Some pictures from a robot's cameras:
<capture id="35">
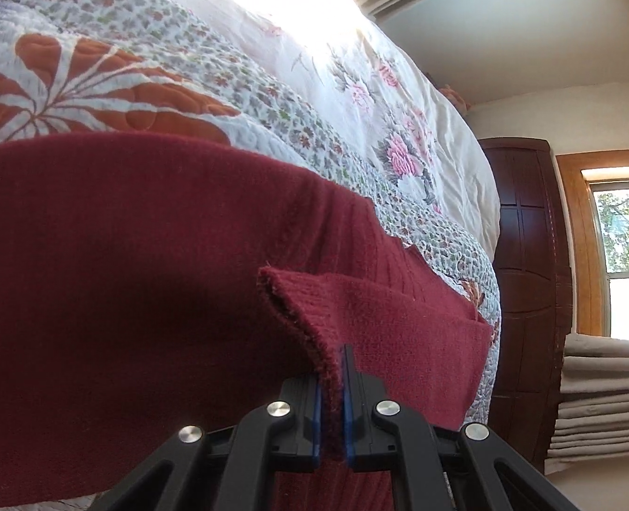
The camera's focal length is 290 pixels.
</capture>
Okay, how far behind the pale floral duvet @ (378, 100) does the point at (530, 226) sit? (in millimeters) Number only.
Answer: 377
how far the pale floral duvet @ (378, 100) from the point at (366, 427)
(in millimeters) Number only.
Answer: 795
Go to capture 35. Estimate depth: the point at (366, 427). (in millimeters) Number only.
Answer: 70
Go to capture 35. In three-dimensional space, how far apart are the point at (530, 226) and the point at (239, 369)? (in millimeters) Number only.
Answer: 1418
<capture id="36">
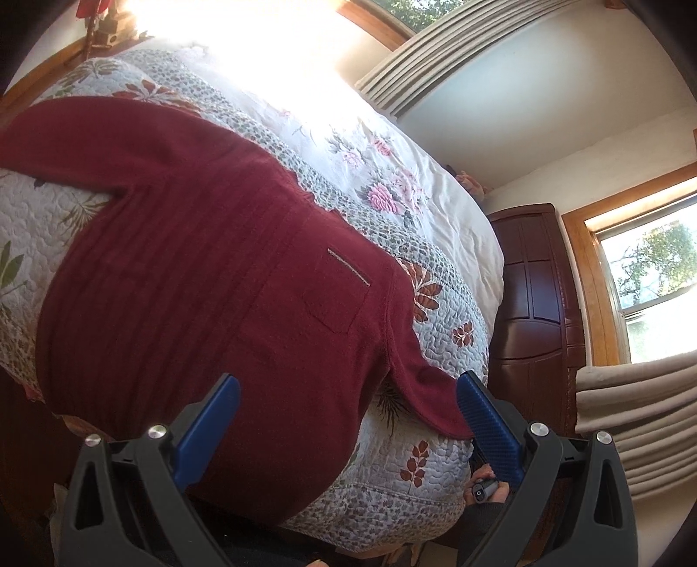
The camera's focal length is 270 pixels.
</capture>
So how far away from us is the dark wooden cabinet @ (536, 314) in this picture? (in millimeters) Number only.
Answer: 987
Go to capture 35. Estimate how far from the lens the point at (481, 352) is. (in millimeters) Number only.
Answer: 361
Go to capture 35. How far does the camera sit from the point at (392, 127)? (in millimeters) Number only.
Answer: 698
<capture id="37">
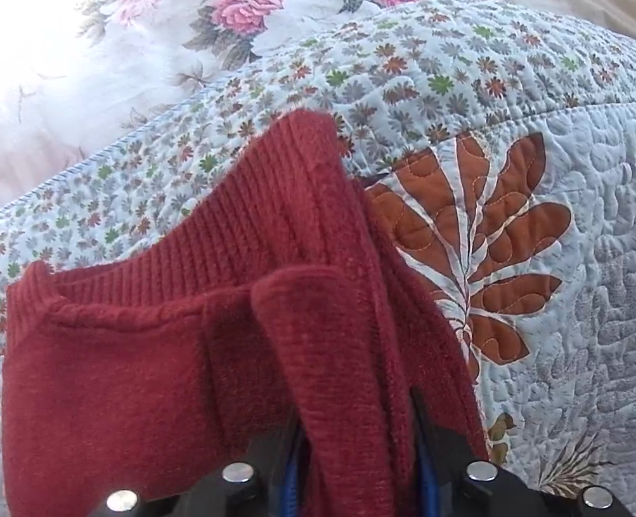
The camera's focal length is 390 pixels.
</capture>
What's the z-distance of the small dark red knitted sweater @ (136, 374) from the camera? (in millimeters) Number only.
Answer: 134
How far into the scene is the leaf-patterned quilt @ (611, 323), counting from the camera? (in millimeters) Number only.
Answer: 219
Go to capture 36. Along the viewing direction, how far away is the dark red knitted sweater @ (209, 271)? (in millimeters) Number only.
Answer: 261
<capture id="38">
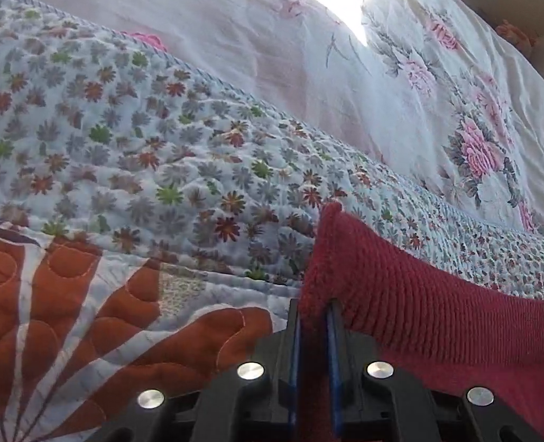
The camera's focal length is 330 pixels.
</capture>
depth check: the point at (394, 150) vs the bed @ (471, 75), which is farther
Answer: bed @ (471, 75)
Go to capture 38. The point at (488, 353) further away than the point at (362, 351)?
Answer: yes
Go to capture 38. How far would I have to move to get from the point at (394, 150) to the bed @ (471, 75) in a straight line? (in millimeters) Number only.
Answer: 390
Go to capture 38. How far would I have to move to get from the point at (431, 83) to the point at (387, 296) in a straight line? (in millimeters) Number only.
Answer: 556
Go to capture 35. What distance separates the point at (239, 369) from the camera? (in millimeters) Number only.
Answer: 131
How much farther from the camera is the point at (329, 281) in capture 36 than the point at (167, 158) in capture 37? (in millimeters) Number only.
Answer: 85
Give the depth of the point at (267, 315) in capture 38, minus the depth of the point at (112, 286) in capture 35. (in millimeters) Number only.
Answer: 50
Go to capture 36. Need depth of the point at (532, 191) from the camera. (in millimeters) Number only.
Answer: 1475
